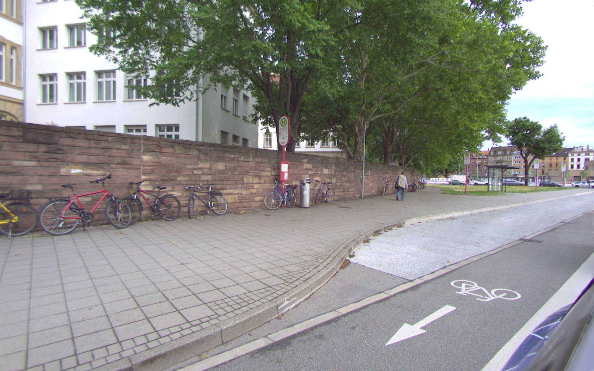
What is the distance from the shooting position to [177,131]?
19172mm

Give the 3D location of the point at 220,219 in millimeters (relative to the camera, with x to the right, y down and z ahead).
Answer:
(-2082, 1049, 8821)

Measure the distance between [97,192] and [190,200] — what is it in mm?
2661

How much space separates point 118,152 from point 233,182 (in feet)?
12.4

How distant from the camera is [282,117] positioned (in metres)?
12.3

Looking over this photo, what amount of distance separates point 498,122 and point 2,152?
32.5m

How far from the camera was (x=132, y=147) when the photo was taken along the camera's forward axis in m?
8.06

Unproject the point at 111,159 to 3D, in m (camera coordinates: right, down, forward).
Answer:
(-4.55, -0.55, 7.67)

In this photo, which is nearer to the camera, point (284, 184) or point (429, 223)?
point (429, 223)

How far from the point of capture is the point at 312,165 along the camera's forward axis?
14280 millimetres

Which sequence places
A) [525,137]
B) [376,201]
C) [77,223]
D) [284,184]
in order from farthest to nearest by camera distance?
[525,137] > [376,201] > [284,184] > [77,223]

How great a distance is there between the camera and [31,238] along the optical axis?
5.95 m

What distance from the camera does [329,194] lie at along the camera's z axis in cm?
1497

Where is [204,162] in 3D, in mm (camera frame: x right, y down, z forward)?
(-2821, -589, 9731)

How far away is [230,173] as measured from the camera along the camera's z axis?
34.6 feet

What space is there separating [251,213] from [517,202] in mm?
16983

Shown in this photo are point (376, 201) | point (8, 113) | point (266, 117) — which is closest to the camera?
point (376, 201)

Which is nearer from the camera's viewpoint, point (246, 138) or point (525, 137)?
point (246, 138)

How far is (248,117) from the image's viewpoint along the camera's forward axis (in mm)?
26331

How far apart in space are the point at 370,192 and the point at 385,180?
3.07m

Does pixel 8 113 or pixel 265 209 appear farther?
pixel 8 113

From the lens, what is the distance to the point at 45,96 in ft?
71.5

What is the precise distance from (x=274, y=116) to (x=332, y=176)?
443 cm
